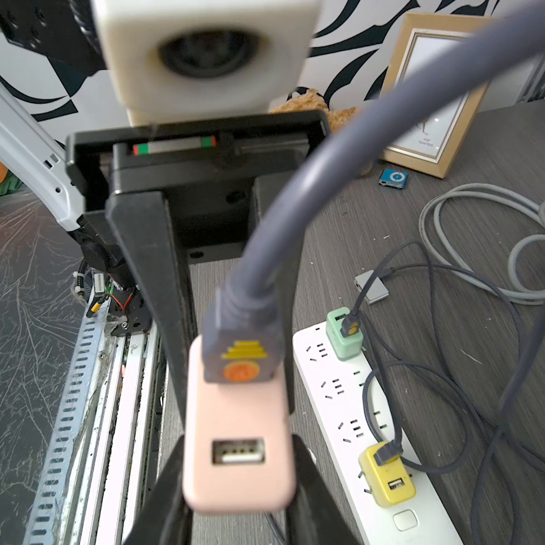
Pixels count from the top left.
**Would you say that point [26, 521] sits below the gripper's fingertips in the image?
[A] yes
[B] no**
A

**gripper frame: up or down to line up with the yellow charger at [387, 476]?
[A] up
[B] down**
B

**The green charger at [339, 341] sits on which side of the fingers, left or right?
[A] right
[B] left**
A

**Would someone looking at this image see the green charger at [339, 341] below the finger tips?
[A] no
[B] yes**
A

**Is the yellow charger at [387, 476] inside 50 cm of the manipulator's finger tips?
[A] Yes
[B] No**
A

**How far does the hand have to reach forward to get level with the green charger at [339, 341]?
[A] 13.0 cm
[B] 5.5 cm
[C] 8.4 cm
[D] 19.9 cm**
D

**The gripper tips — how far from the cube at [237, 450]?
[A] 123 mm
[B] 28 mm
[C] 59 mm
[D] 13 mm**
B

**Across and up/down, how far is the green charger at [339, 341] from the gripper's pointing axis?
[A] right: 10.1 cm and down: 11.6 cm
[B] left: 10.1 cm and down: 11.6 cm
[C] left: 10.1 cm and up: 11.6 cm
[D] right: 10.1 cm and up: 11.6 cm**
A

